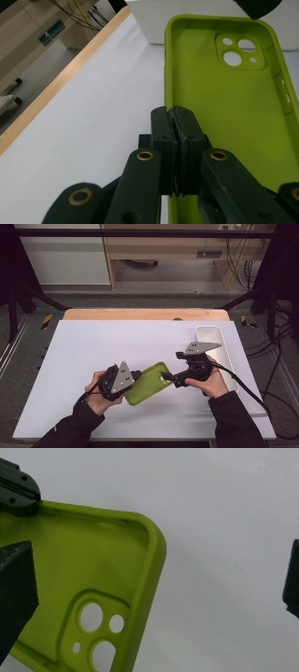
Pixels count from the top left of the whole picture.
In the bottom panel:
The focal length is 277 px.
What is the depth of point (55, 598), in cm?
13.6
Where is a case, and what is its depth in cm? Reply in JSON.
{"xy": [75, 578], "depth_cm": 13.4}
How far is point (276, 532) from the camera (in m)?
0.283
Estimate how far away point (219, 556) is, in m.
0.273
